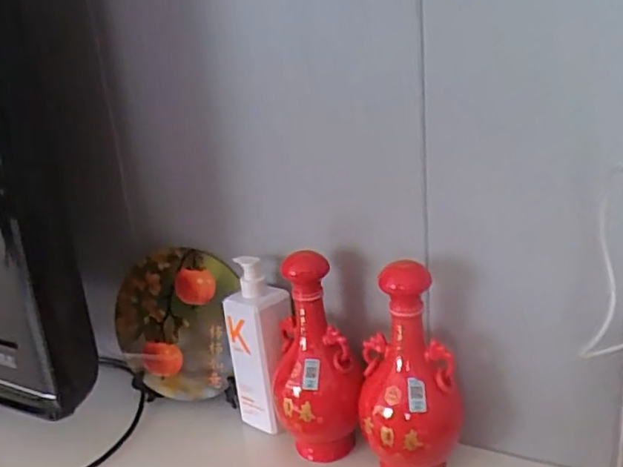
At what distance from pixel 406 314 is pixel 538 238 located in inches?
5.44

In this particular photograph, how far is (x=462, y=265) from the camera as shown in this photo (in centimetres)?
55.2

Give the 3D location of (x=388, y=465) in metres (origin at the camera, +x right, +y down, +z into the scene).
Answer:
(0.077, 0.232, 0.578)

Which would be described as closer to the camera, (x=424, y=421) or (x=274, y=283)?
(x=424, y=421)

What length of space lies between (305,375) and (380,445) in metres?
0.099

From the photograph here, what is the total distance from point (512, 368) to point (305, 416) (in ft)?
0.707

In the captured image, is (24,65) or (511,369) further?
(24,65)

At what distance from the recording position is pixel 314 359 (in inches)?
23.27

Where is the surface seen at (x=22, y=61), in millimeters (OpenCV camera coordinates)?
(-396, -235, 795)

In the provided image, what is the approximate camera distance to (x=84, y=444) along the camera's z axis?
2.896 feet

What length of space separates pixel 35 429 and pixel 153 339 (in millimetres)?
293

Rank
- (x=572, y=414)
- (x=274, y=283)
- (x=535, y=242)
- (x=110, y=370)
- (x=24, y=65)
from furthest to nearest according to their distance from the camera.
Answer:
(x=110, y=370) → (x=24, y=65) → (x=274, y=283) → (x=572, y=414) → (x=535, y=242)

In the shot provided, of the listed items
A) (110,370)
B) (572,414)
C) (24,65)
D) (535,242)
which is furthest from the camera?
(110,370)

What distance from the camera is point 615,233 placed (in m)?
0.482

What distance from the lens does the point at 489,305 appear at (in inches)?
22.19

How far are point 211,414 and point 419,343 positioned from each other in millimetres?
320

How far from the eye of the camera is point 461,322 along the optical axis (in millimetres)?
580

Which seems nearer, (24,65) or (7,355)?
(7,355)

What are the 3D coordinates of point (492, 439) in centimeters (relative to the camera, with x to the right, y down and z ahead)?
(19.3, 22.0, 61.6)

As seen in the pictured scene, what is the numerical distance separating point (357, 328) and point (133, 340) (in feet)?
0.983

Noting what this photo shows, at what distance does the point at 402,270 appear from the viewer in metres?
0.524

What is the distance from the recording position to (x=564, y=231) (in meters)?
0.513

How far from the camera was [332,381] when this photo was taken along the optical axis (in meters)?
0.606
